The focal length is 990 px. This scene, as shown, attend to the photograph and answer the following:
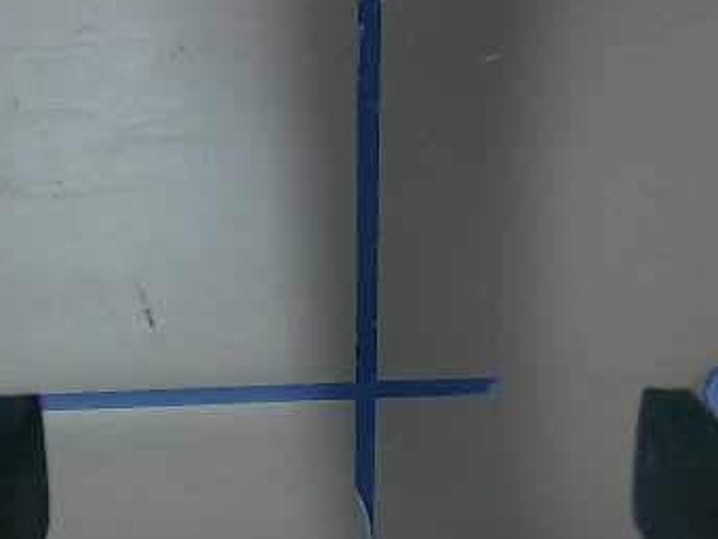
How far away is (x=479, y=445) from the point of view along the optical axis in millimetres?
512

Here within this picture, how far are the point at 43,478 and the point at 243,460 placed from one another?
366 mm

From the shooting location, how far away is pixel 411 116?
0.428m

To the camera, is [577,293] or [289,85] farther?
[577,293]

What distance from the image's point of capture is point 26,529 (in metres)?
0.132

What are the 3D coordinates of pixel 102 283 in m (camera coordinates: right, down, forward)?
(-0.119, 0.007, 0.449)

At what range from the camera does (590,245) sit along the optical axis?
46.6cm

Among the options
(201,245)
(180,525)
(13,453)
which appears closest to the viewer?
(13,453)

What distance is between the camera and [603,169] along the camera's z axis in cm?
44.9

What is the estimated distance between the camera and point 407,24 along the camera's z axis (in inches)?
16.11

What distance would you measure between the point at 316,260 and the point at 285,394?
0.245ft

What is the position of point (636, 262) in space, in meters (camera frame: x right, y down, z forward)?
(0.128, -0.004, 0.473)

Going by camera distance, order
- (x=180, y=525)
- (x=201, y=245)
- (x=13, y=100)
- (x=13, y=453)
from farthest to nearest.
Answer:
(x=180, y=525) > (x=201, y=245) > (x=13, y=100) > (x=13, y=453)

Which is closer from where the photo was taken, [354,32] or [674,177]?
[354,32]

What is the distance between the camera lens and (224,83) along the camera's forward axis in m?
0.412

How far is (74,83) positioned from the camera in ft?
1.329

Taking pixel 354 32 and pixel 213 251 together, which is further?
pixel 213 251

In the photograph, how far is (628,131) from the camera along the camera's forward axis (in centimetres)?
44.2

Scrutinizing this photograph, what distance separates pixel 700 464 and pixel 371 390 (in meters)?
0.365

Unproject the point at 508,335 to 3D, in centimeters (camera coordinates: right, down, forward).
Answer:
(7.1, 3.1, 48.4)

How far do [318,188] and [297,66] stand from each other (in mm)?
57

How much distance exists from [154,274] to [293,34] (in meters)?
0.129

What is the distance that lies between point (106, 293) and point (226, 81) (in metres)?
0.117
